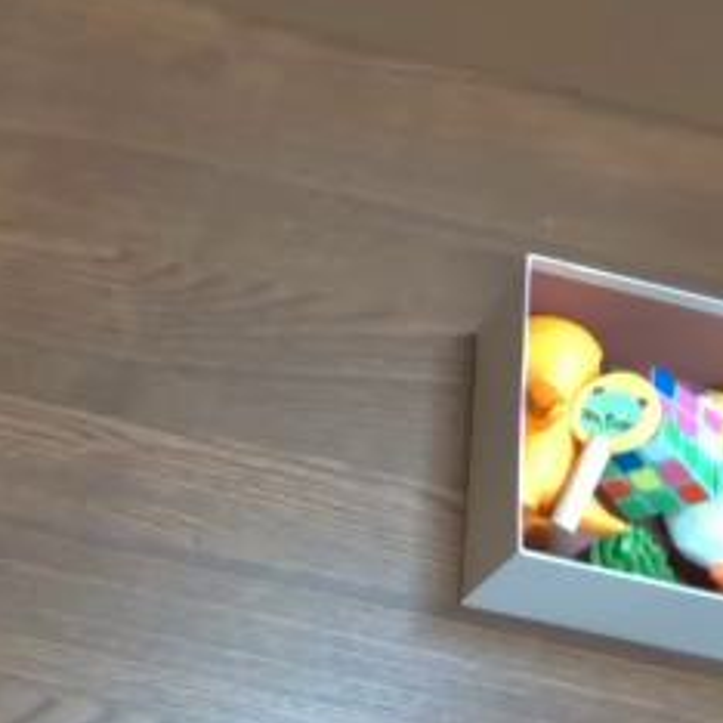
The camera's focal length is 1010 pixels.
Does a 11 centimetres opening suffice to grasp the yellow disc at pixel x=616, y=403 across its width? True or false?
True.
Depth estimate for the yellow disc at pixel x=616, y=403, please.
56.8 centimetres.
